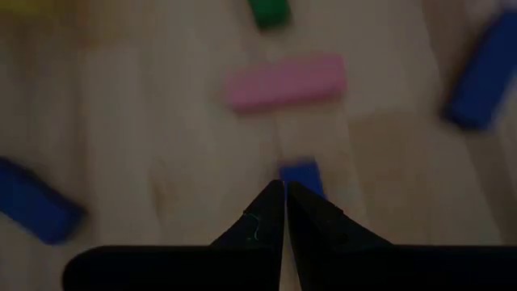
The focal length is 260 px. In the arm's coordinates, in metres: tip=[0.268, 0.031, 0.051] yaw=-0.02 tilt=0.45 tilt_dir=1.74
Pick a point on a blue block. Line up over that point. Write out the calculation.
Blue block: at (303, 175)
Going straight down, the gripper lands at: (285, 182)
Gap right in the image ~ 0.010 m
Gap up in the image ~ 0.005 m
Image right, in the arm's axes = (cos(yaw), sin(yaw)) = (cos(-0.02), sin(-0.02)) = (1.000, -0.020)
Image up, in the arm's axes = (-sin(yaw), cos(yaw)) = (0.020, 1.000)
Move = gap right * image right + gap up * image up = 0.010 * (1.000, -0.020) + 0.005 * (0.020, 1.000) = (0.010, 0.005) m
Goal = tip + move = (0.268, 0.031) + (0.010, 0.005) = (0.278, 0.036) m
Distance to move = sqrt(0.010**2 + 0.005**2) = 0.011 m
Lined up already (within 0.02 m)? 0.011 < 0.02, so yes
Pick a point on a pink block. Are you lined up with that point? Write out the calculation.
Pink block: at (284, 82)
Going straight down, the gripper lands at: (285, 182)
Gap right in the image ~ 0.000 m
Gap up in the image ~ 0.065 m
Image right, in the arm's axes = (cos(yaw), sin(yaw)) = (cos(-0.02), sin(-0.02)) = (1.000, -0.020)
Image up, in the arm's axes = (-sin(yaw), cos(yaw)) = (0.020, 1.000)
Move = gap right * image right + gap up * image up = 0.000 * (1.000, -0.020) + 0.065 * (0.020, 1.000) = (0.001, 0.065) m
Goal = tip + move = (0.268, 0.031) + (0.001, 0.065) = (0.269, 0.096) m
Distance to move = sqrt(0.001**2 + 0.065**2) = 0.065 m
Lined up (within 0.02 m)? 0.065 >= 0.02, so no
